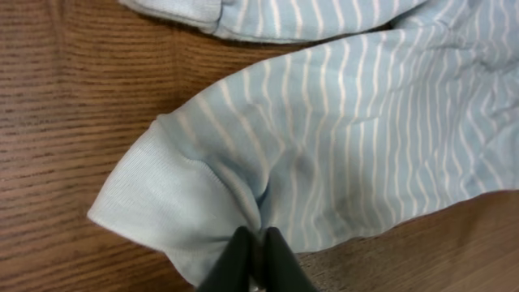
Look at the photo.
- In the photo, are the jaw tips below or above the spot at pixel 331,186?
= below
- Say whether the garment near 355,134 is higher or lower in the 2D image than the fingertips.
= higher
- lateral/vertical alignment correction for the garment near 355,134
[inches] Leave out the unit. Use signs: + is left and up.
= -1.9, 0.8
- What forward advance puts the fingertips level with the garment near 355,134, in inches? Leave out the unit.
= 2.0
